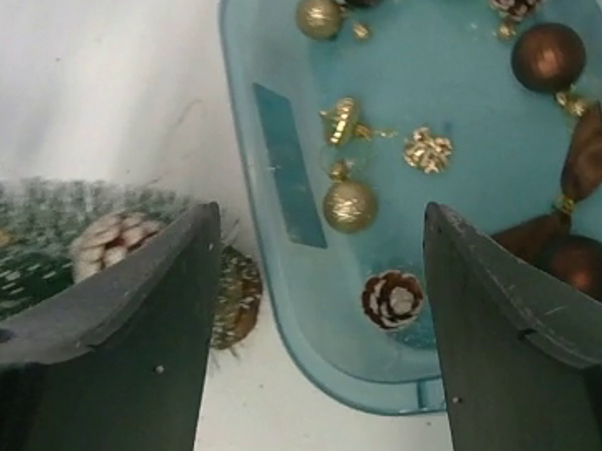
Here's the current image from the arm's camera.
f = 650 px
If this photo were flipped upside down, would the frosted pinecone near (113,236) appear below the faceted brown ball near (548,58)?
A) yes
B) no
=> B
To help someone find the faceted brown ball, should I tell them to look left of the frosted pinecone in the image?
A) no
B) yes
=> A
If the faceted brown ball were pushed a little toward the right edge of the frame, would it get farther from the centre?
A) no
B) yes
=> B
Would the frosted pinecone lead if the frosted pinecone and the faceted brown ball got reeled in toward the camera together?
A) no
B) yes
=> B
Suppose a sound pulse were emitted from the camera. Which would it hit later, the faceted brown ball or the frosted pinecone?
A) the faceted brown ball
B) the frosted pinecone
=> A
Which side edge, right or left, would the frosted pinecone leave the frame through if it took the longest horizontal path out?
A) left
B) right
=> B
